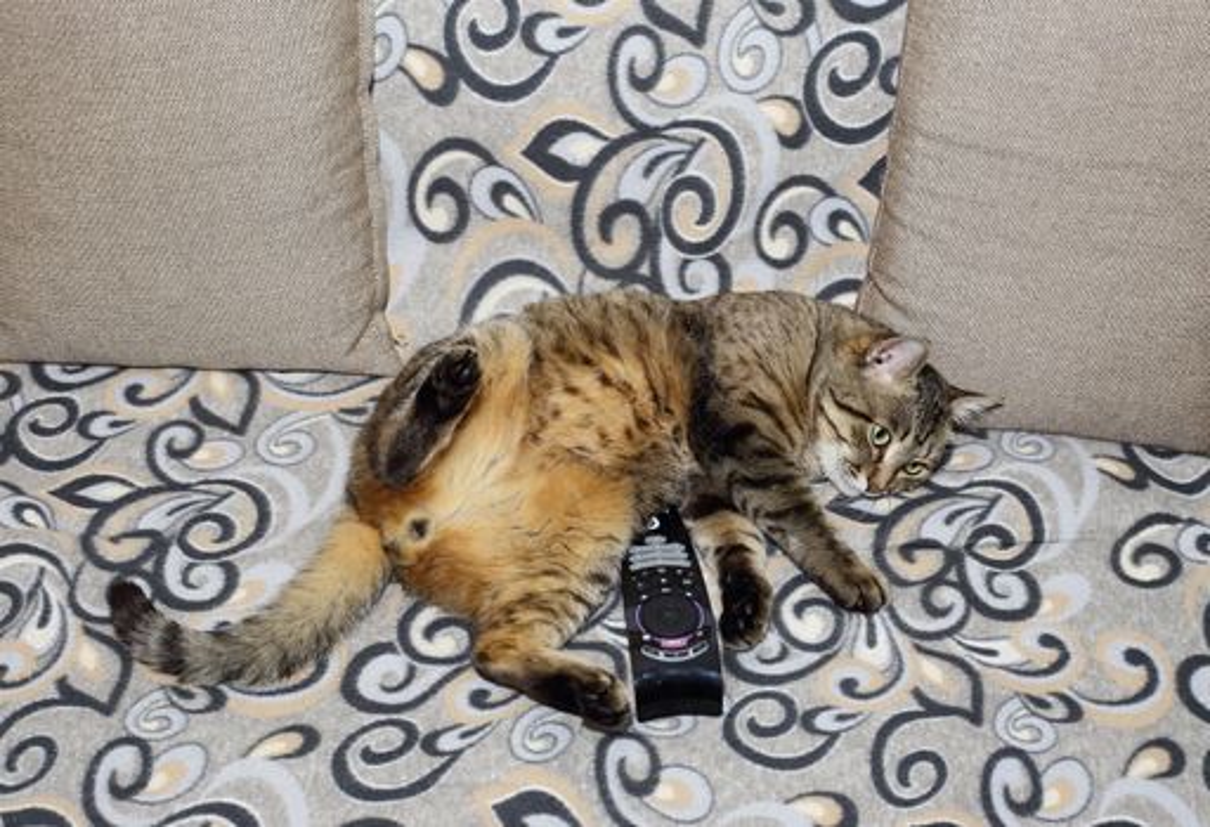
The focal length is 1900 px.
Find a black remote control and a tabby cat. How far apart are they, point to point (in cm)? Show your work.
Black remote control: at (669, 624), depth ≈ 150.0 cm
Tabby cat: at (584, 476), depth ≈ 161.7 cm
Difference across the image ≈ 13.3 cm
Depth difference = 161.7 - 150.0 = 11.7 cm
Straight-line distance = √(difference across the image² + depth difference²) = √(13.3² + 11.7²) = 17.7 cm
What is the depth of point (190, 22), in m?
1.55
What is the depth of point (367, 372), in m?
1.72
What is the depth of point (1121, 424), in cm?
165.7
